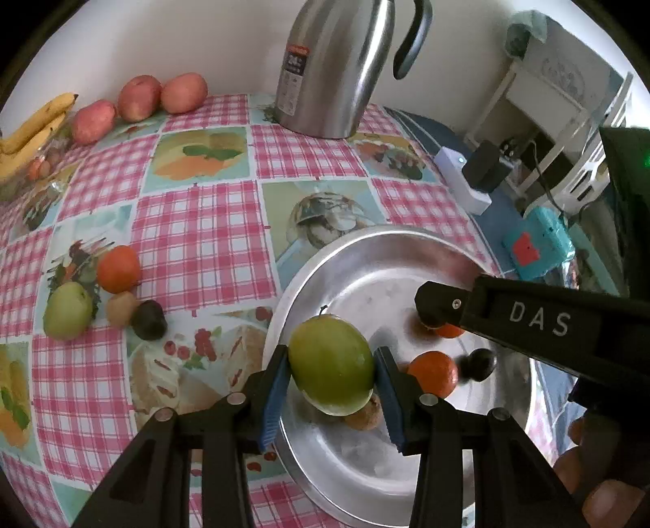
> The brown fruit at (121, 309) and the teal box at (540, 244): how much farther off is the second one? Tell me briefly.
Approximately 4.2 inches.
> I'm trying to tell which is farther from the camera, the round metal plate at (317, 276) or the large green fruit at (331, 370). Tell me briefly.
The more distant is the round metal plate.
> How far off is the black adapter at (484, 166) from whoever took this picture? Tell me briefly.
Maybe 9.8 inches.
> Tell me how far it is between the large green fruit at (331, 370) and the surface at (248, 190). Tell me briefly.
The distance is about 7.3 inches.
> Who's farther from the camera here, the surface at (140, 189) or the dark fruit at (149, 320)? Tell me briefly.
The surface at (140, 189) sits farther back.
> How far do you reckon the teal box at (540, 244) is from the brown fruit at (121, 309)? Tell me briefly.
Just about 16.7 inches.
